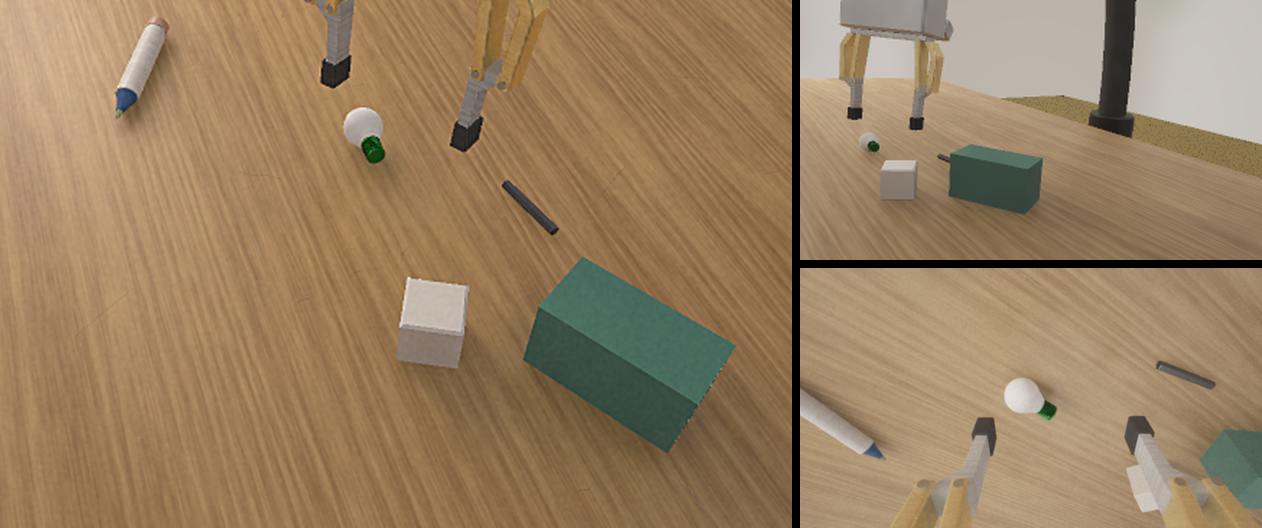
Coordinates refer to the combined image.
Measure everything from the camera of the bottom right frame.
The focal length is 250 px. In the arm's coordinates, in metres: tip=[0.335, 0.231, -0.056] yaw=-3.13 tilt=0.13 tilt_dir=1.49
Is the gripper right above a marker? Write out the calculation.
Marker: at (834, 424)
Spot straight below the gripper: (1057, 388)
Error right in the image ≈ -0.170 m
Error up in the image ≈ -0.027 m
Image right, in the arm's axes = (cos(yaw), sin(yaw)) = (cos(-3.13), sin(-3.13)) = (-1.000, -0.012)
Image up, in the arm's axes = (-sin(yaw), cos(yaw)) = (0.012, -1.000)
Move = error right · image right + error up · image up = -0.170 · (-1.000, -0.012) + (-0.027) · (0.012, -1.000) = (0.170, 0.029) m
New position = tip + move = (0.335, 0.231) + (0.170, 0.029) = (0.505, 0.260) m
Length of the move = √(0.170² + 0.029²) = 0.172 m
Lined up (within 0.02 m)? 0.172 ≥ 0.02, so no
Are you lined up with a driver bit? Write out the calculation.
Driver bit: at (1185, 374)
Spot straight below the gripper: (1057, 388)
Error right in the image ≈ 0.083 m
Error up in the image ≈ 0.014 m
Image right, in the arm's axes = (cos(yaw), sin(yaw)) = (cos(-3.13), sin(-3.13)) = (-1.000, -0.012)
Image up, in the arm's axes = (-sin(yaw), cos(yaw)) = (0.012, -1.000)
Move = error right · image right + error up · image up = 0.083 · (-1.000, -0.012) + 0.014 · (0.012, -1.000) = (-0.083, -0.015) m
New position = tip + move = (0.335, 0.231) + (-0.083, -0.015) = (0.252, 0.216) m
Length of the move = √((-0.083)² + (-0.015)²) = 0.084 m
Lined up (within 0.02 m)? 0.084 ≥ 0.02, so no
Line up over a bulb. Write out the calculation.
Bulb: at (1028, 398)
Spot straight below the gripper: (1057, 388)
Error right in the image ≈ -0.020 m
Error up in the image ≈ 0.007 m (as if seen from straight overhead; perspective puts the point's pixel below the landing spot)
Image right, in the arm's axes = (cos(yaw), sin(yaw)) = (cos(-3.13), sin(-3.13)) = (-1.000, -0.012)
Image up, in the arm's axes = (-sin(yaw), cos(yaw)) = (0.012, -1.000)
Move = error right · image right + error up · image up = -0.020 · (-1.000, -0.012) + 0.007 · (0.012, -1.000) = (0.020, -0.007) m
New position = tip + move = (0.335, 0.231) + (0.020, -0.007) = (0.355, 0.224) m
Length of the move = √(0.020² + (-0.007)²) = 0.021 m
Lined up before the move (within 0.02 m)? 0.021 ≥ 0.02, so no
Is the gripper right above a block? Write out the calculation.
Block: at (1250, 466)
Spot straight below the gripper: (1057, 388)
Error right in the image ≈ 0.136 m
Error up in the image ≈ -0.043 m
Image right, in the arm's axes = (cos(yaw), sin(yaw)) = (cos(-3.13), sin(-3.13)) = (-1.000, -0.012)
Image up, in the arm's axes = (-sin(yaw), cos(yaw)) = (0.012, -1.000)
Move = error right · image right + error up · image up = 0.136 · (-1.000, -0.012) + (-0.043) · (0.012, -1.000) = (-0.137, 0.041) m
New position = tip + move = (0.335, 0.231) + (-0.137, 0.041) = (0.198, 0.272) m
Length of the move = √((-0.137)² + 0.041²) = 0.143 m
Lined up (within 0.02 m)? 0.143 ≥ 0.02, so no
